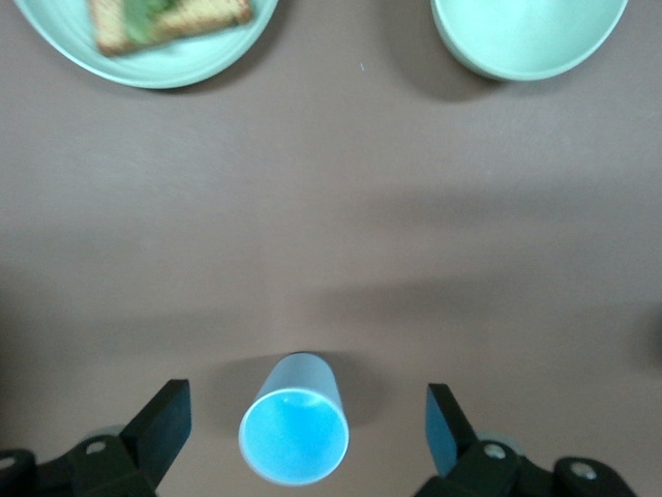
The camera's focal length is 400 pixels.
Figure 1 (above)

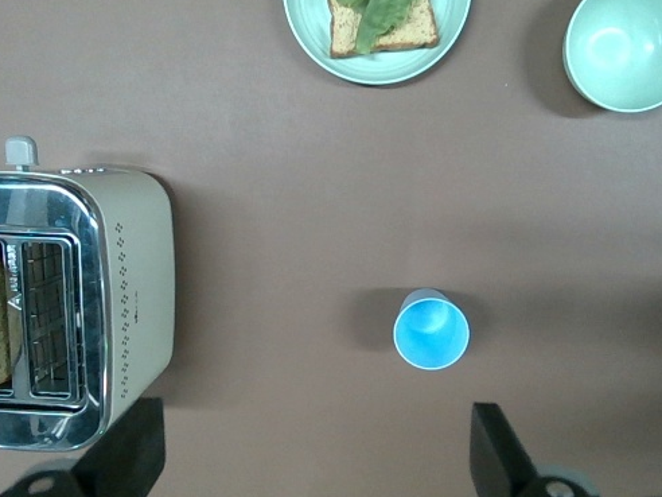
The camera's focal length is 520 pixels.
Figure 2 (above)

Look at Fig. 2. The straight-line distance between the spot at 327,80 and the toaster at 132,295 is 306mm.
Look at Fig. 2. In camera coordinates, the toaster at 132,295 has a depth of 509mm.
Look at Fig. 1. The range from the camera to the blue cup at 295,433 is 335mm.
